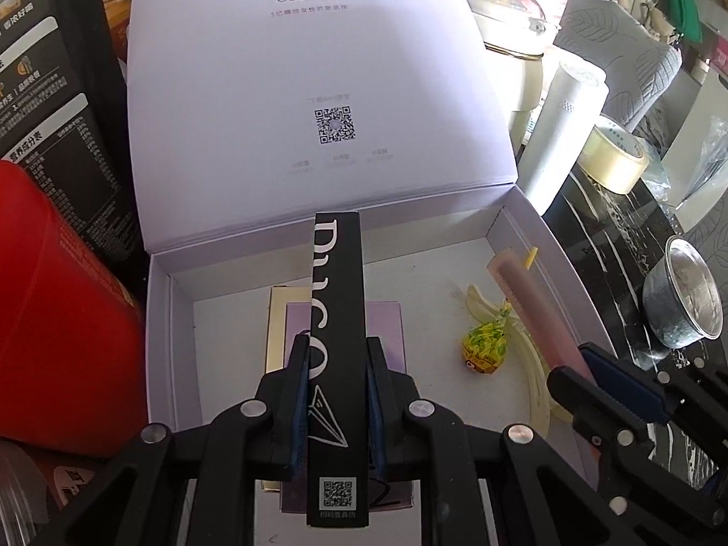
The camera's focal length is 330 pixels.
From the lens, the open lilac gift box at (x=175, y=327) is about 16.2 centimeters away.
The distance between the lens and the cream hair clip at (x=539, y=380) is 15.2 centimeters.
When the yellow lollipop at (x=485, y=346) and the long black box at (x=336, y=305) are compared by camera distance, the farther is the yellow lollipop.
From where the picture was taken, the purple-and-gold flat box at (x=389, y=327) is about 13.6 centimeters away.
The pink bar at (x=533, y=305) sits 12.7 centimeters from the camera.
